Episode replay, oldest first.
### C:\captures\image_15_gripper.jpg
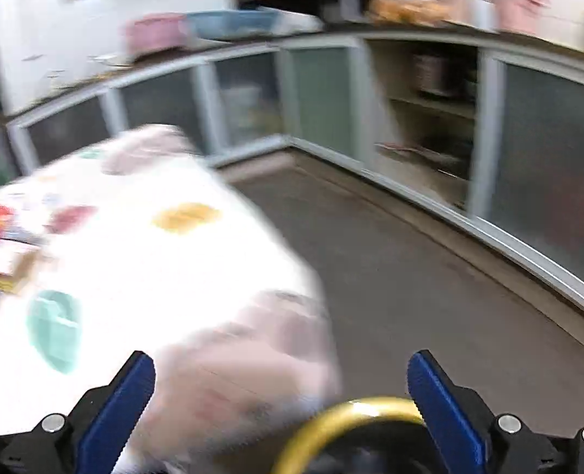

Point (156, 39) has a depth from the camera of 56.9 inches.
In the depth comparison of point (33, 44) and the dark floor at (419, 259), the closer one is the dark floor at (419, 259).
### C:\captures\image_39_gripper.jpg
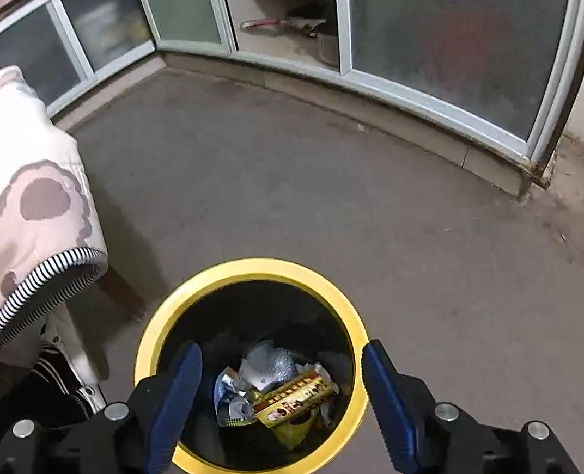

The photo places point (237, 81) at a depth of 51.4 inches.
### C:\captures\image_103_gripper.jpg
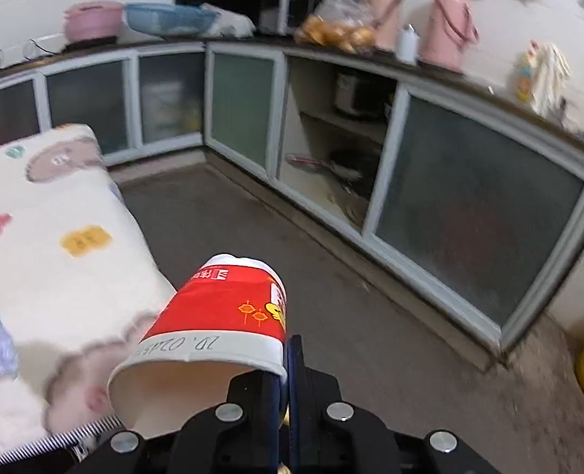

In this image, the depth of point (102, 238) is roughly 14.7 inches.
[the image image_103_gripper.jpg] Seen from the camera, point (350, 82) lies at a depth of 49.2 inches.
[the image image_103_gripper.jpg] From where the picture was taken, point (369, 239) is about 44.4 inches away.
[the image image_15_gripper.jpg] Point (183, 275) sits 10.9 inches from the camera.
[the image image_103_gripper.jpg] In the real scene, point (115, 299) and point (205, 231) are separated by 41.3 inches, point to point.
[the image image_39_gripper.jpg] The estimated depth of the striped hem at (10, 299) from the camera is 6.6 inches.
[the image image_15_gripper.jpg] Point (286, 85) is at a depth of 64.5 inches.
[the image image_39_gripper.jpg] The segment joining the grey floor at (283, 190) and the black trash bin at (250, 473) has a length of 27.7 inches.
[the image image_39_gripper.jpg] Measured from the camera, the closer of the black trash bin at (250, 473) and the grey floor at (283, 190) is the black trash bin.
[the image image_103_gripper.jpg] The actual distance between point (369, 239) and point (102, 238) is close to 35.7 inches.
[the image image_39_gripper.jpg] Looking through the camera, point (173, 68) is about 61.0 inches away.
